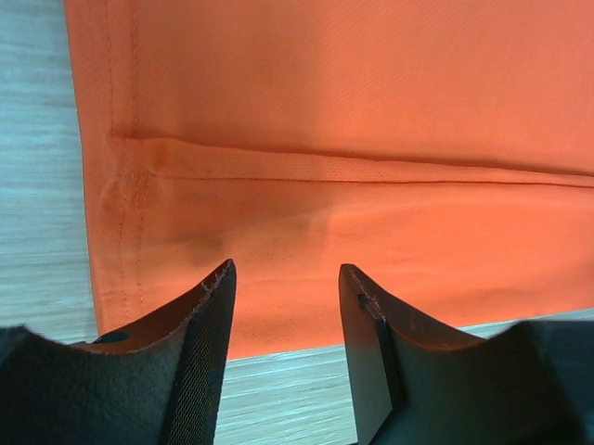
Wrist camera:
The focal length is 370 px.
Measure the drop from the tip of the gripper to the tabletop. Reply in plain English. The tool tip's height over the tabletop is 0.024 m.
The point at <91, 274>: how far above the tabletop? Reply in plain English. Relative to the tabletop, the height of the point at <91, 274> is 0.000 m.
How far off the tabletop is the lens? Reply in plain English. The lens's height over the tabletop is 0.135 m.
